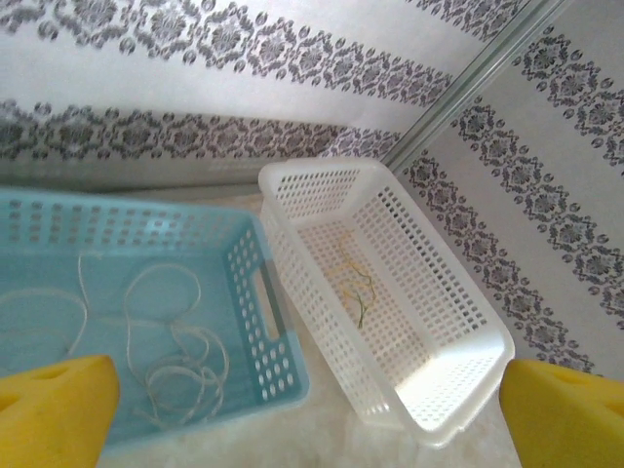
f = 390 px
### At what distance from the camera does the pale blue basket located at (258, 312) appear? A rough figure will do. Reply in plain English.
40 cm from the camera.

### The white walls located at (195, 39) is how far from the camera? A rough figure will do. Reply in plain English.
Around 36 cm.

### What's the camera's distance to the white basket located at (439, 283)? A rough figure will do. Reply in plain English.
57 cm or so.

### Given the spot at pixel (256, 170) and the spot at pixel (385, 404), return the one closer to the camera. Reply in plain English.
It's the spot at pixel (385, 404).

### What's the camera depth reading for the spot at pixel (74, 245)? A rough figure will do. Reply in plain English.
It's about 37 cm away.

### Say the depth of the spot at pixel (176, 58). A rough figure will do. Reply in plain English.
I'd say 37 cm.

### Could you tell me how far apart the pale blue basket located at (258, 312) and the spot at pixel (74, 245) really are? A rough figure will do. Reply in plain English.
Around 19 cm, point to point.

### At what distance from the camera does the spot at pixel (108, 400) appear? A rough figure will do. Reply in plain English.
Estimated at 9 cm.

